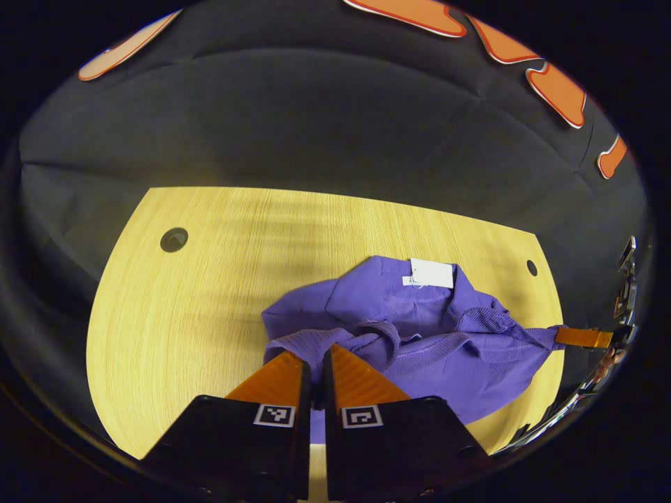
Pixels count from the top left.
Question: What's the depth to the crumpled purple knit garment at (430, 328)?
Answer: Approx. 31.3 centimetres

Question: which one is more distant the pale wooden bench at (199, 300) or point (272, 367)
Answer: The pale wooden bench at (199, 300)

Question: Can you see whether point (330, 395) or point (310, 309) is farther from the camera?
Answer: Point (310, 309)

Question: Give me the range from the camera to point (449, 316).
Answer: Approx. 32.1 centimetres

